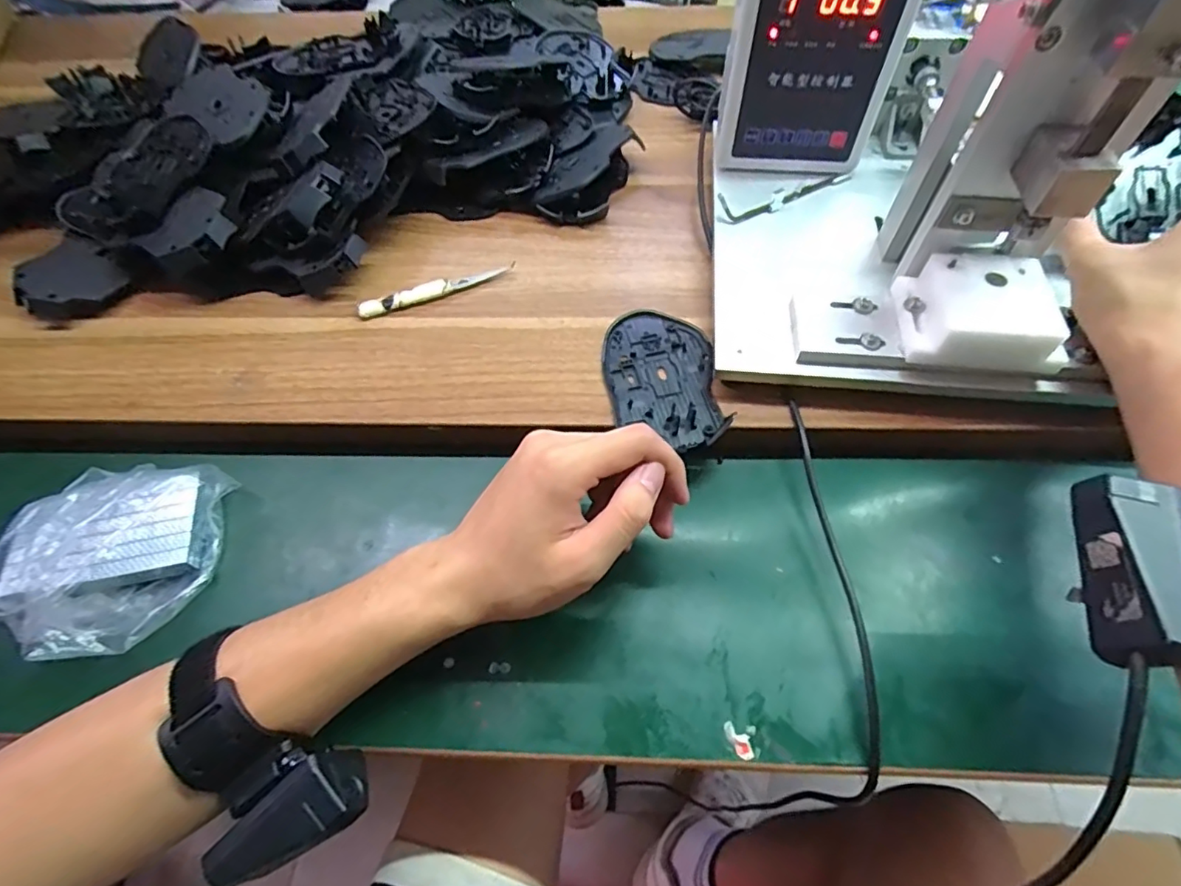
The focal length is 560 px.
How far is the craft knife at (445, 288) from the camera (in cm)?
41.4
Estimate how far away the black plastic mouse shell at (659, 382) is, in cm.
37.4
